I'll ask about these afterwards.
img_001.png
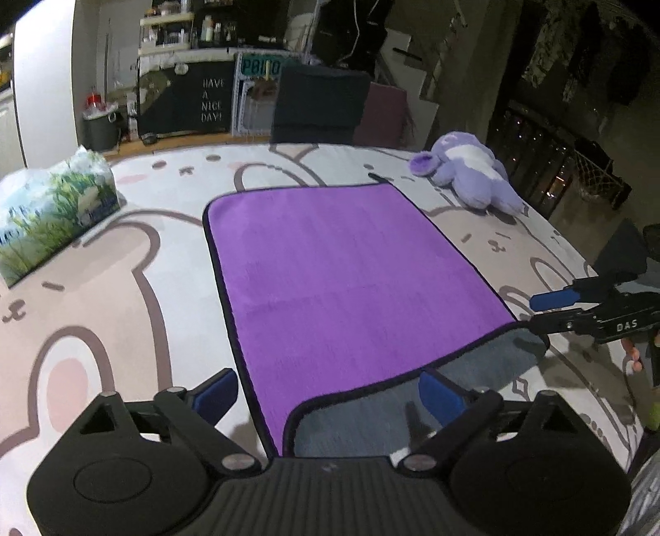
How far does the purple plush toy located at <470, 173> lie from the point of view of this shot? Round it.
18 inches.
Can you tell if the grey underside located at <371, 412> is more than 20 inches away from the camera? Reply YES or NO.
NO.
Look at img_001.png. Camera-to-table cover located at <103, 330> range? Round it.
8 inches.
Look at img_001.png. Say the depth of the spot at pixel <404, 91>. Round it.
65 inches.
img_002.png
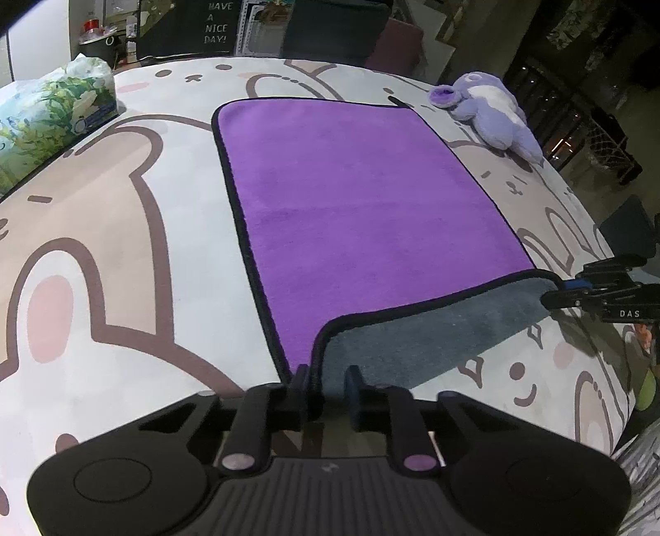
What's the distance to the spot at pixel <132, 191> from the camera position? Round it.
8 inches.
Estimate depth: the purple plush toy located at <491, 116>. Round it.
15 inches.
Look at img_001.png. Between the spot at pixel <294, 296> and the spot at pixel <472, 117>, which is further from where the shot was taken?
The spot at pixel <472, 117>.
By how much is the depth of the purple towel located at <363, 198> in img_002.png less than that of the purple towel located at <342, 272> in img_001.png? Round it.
2 inches.
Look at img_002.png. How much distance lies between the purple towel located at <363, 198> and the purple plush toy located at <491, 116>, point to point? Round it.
14 inches.
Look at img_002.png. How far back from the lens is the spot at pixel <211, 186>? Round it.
9 inches.
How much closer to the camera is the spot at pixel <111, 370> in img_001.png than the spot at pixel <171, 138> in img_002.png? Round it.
2 inches.
